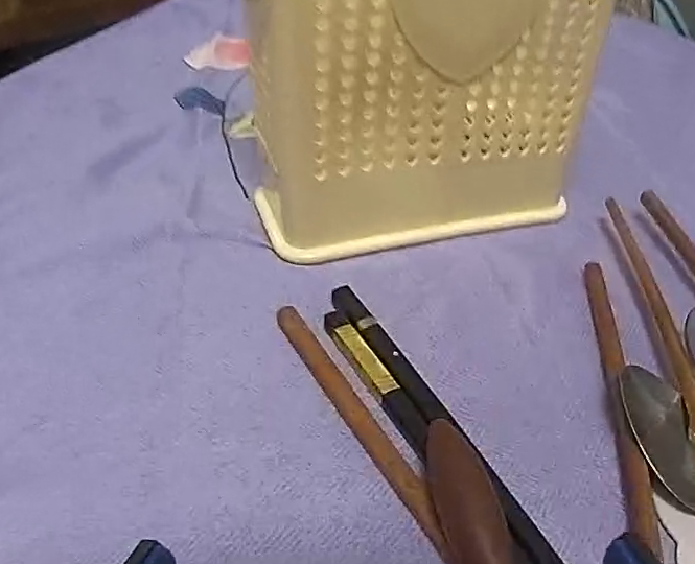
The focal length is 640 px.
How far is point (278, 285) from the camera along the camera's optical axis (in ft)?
0.78

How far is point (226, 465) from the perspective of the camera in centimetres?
17.5

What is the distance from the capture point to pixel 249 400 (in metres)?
0.19

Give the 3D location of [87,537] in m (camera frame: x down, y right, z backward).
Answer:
(0.067, -0.072, -0.155)

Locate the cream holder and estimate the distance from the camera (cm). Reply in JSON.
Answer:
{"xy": [432, 48], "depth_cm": 20.6}

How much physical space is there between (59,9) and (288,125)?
652mm

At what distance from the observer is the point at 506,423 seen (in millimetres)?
187

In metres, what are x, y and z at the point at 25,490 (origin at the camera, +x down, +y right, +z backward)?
(0.058, -0.097, -0.166)

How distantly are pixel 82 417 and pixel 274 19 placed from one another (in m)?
0.14

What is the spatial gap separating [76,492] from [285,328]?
88 mm

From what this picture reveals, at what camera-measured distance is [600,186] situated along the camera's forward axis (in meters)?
0.30

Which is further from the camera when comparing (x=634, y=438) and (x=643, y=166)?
(x=643, y=166)

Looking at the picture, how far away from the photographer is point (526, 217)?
0.884 feet

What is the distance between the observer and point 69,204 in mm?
286

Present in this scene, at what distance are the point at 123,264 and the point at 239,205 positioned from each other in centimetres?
5.9

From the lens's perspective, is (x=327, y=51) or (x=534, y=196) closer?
(x=327, y=51)

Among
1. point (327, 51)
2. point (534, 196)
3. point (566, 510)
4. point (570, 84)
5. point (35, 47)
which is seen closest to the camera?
point (566, 510)

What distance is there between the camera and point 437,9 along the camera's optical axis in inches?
7.76
